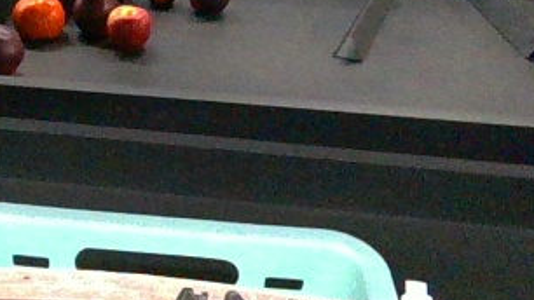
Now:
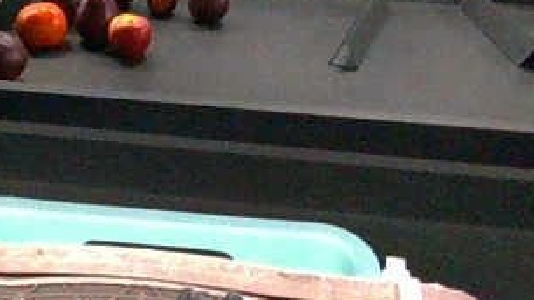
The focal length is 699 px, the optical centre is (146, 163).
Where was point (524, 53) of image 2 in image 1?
[532, 44]
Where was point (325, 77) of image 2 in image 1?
[329, 70]
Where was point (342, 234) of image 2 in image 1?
[353, 243]
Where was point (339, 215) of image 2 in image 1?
[346, 215]
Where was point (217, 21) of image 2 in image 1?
[218, 13]
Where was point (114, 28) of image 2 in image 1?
[113, 20]
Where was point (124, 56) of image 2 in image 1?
[124, 49]
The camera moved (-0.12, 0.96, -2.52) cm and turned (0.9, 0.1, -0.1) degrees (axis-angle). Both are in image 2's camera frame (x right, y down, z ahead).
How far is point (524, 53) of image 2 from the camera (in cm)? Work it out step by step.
Match in image 1: (532, 44)
Lens distortion: small
With the camera's turn undone = (532, 44) rotated by (-0.9, -0.1, 0.1) degrees = (530, 56)
Parallax in x = 530 - 524 = 6 px, too small to triangulate
Depth by eye ≈ 121.0 cm
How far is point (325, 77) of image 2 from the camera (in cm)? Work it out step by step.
Match in image 1: (329, 70)
Lens distortion: small
With the camera's turn undone = (329, 70) rotated by (-0.9, -0.1, 0.1) degrees = (327, 82)
Parallax in y = 82 - 77 = 5 px, too small to triangulate
Depth by eye ≈ 115.7 cm
